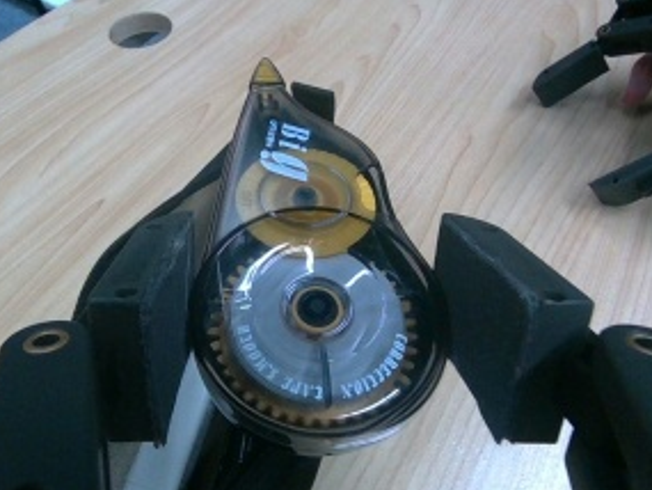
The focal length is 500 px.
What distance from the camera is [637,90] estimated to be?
0.317m

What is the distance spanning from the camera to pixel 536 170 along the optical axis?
30.2cm

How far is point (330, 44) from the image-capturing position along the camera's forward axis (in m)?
0.366

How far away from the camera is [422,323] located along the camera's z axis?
96 millimetres

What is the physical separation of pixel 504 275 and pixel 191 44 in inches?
13.54

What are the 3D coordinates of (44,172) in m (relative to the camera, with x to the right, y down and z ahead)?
(-0.171, -0.044, 0.282)

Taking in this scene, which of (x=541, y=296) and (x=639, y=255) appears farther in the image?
(x=639, y=255)

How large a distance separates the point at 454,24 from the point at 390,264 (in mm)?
345

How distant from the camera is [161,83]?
0.333 m

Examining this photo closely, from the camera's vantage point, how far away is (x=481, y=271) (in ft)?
0.295

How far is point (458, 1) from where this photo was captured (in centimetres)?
40.4

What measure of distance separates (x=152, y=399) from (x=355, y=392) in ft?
0.114

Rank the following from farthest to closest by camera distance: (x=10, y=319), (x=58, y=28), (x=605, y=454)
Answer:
(x=58, y=28) → (x=10, y=319) → (x=605, y=454)

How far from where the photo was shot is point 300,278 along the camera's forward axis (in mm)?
95

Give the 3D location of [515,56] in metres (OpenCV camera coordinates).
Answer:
(0.133, -0.134, 0.366)

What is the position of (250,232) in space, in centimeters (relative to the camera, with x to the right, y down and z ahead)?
(-1.5, -0.2, 9.7)

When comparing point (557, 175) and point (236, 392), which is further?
point (557, 175)

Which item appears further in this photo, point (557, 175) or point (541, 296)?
point (557, 175)

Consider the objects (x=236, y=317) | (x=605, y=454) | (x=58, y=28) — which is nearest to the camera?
(x=605, y=454)

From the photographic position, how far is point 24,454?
48mm

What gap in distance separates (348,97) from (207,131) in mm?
97

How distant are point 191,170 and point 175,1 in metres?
0.194

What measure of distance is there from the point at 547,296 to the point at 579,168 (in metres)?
0.259
